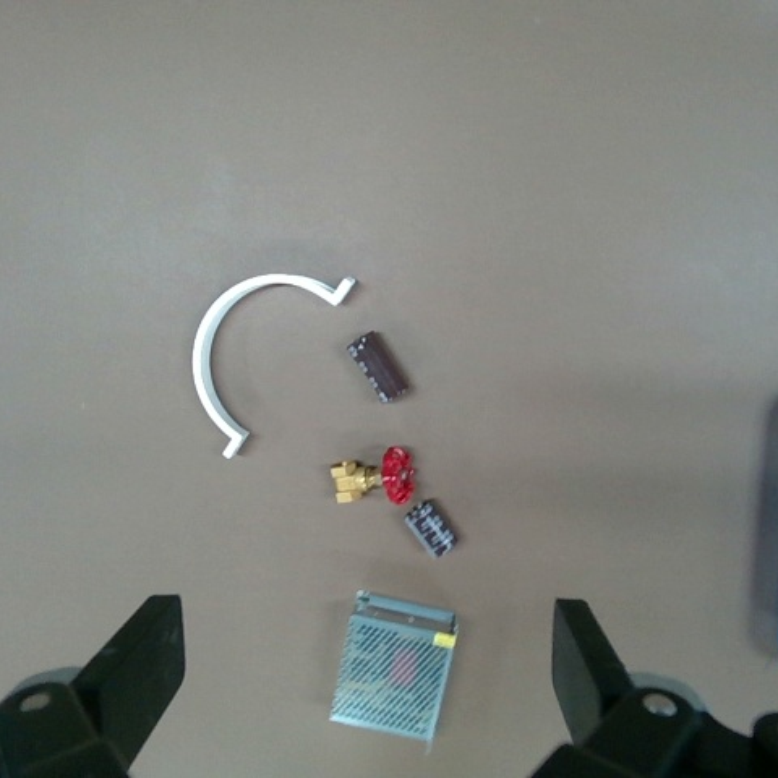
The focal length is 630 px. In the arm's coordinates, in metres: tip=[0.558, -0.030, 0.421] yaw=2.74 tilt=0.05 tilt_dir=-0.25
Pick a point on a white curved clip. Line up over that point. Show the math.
White curved clip: pixel (277, 279)
Going straight down, the gripper lands at: (419, 418)
Gap right in the picture ~ -0.122 m
Gap up in the picture ~ 0.129 m
Picture right, in the arm's axes = (cos(yaw), sin(yaw)) = (cos(2.74), sin(2.74)) = (-0.920, 0.391)
Picture up, in the arm's axes = (-sin(yaw), cos(yaw)) = (-0.391, -0.920)
Move = gap right * picture right + gap up * picture up = -0.122 * (-0.920, 0.391) + 0.129 * (-0.391, -0.920) = (0.062, -0.166) m
New position = tip + move = (0.558, -0.030) + (0.062, -0.166) = (0.620, -0.196) m
Length of the move = sqrt(0.062**2 + (-0.166)**2) = 0.177 m
Lined up to begin with (within 0.02 m)? 0.177 >= 0.02, so no
